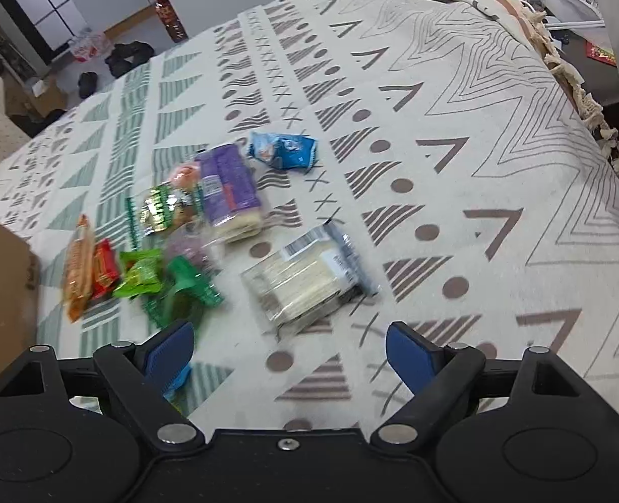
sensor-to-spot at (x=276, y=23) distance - 18.4 in
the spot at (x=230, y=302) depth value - 10.4 in
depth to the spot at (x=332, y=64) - 14.8 in
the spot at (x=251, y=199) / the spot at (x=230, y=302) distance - 3.1 in
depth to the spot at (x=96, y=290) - 11.7 in
